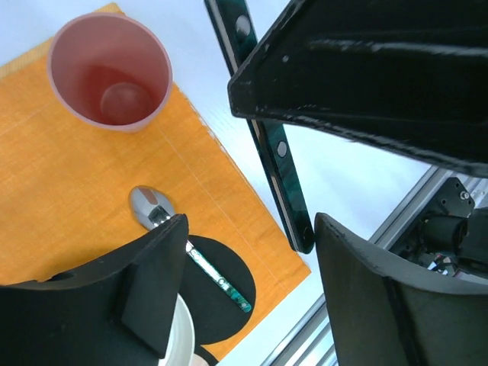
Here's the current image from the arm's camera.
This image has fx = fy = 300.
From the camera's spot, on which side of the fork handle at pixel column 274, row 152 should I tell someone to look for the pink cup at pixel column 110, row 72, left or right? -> left
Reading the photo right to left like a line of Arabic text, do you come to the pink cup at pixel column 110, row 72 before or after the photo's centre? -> after
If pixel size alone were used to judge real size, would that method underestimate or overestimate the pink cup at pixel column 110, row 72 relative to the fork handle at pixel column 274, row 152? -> underestimate
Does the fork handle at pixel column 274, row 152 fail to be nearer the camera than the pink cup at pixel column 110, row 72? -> no
